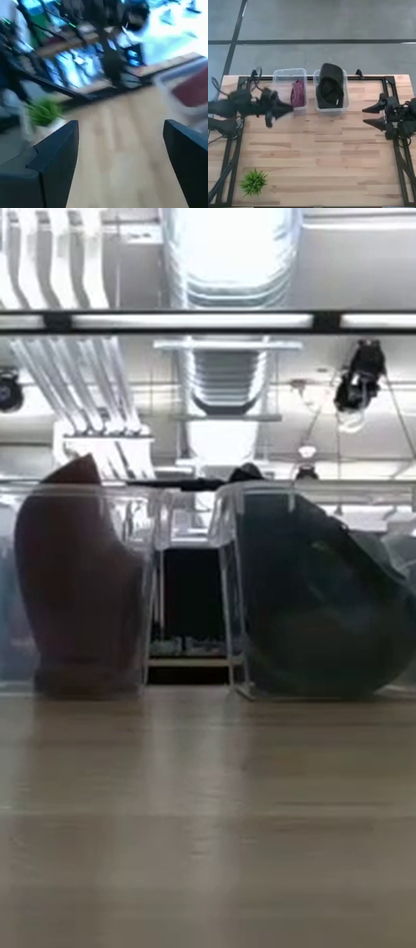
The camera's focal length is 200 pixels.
Check whether the maroon hat at pixel column 205, row 85 lies right of the TCP. True or false?
True.
What's the approach distance from the fingertips to the maroon hat at pixel column 205, row 85? Answer in millimetres.
310
